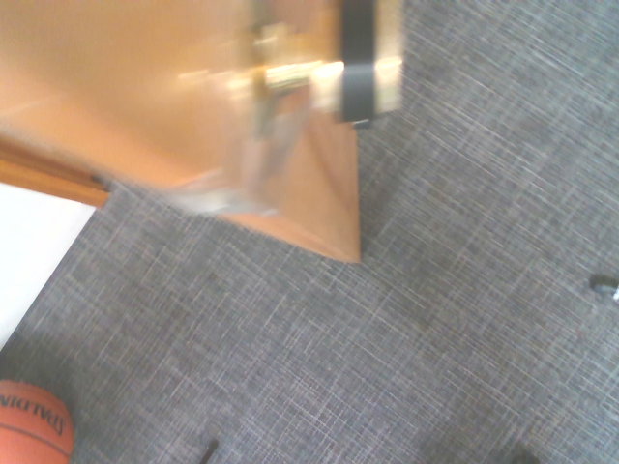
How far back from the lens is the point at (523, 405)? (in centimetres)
110.5 cm
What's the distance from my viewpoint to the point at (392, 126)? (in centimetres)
117.6 cm
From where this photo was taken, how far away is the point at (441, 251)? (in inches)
45.0 in
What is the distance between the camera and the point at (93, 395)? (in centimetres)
120.4 cm
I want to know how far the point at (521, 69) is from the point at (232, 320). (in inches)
29.8 in
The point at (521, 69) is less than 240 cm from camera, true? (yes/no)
yes
